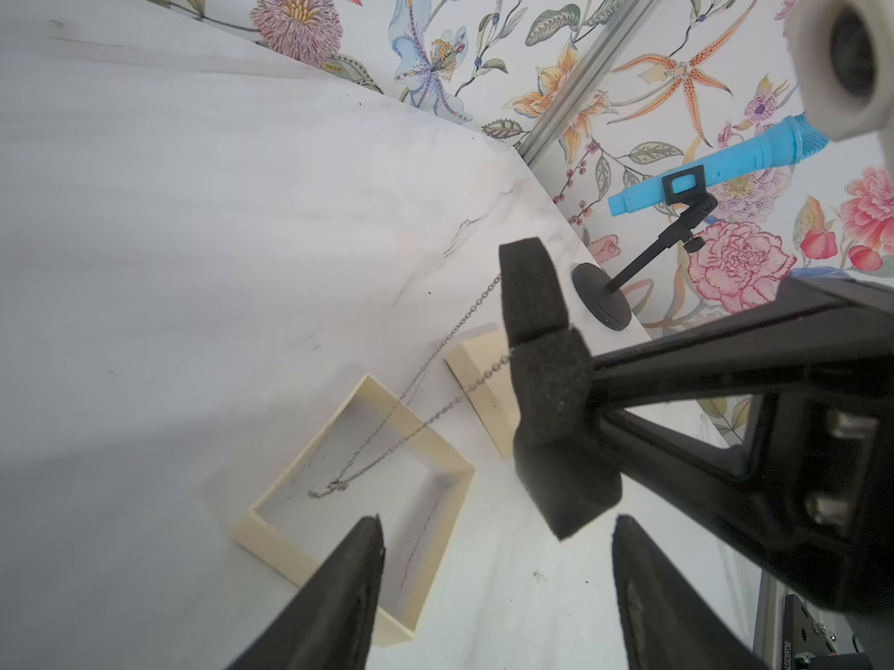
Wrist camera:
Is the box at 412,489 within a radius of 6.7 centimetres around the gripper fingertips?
Nope.

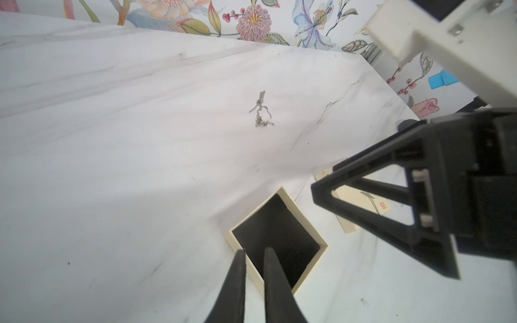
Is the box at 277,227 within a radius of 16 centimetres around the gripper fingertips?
Yep.

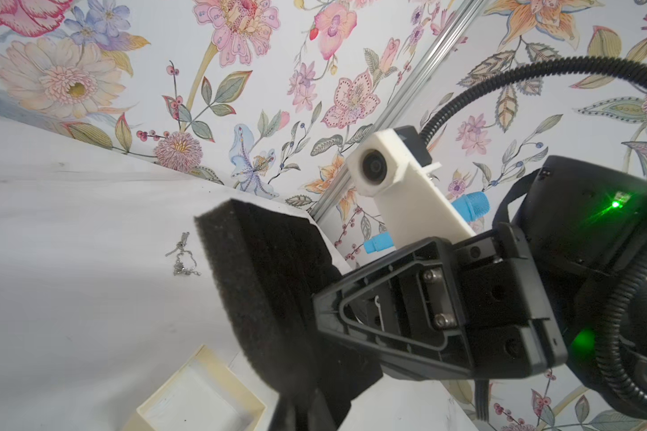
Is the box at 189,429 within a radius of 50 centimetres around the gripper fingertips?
Yep.

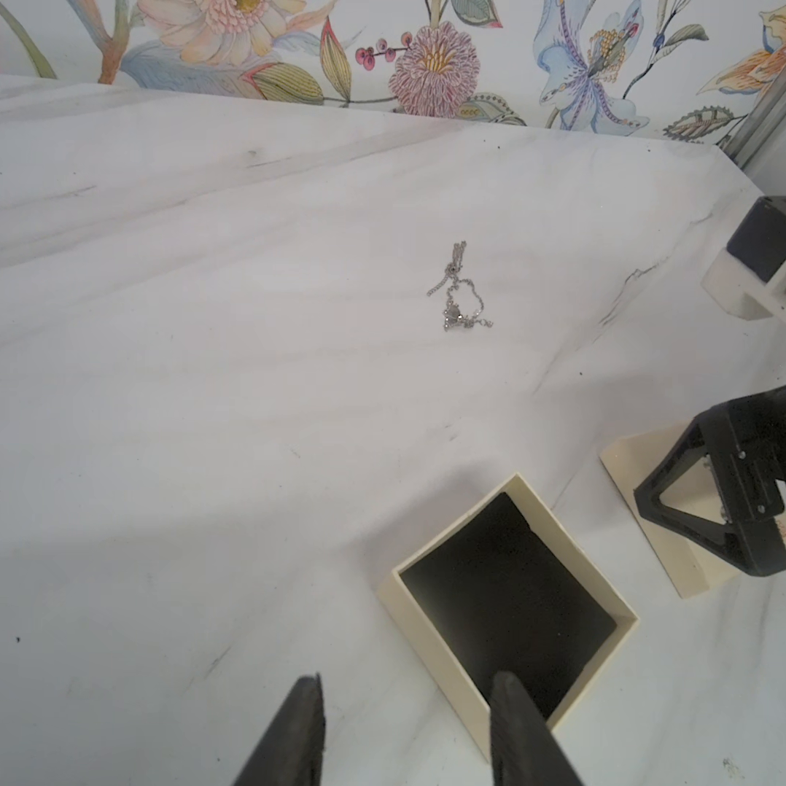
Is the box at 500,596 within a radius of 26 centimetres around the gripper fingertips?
Yep.

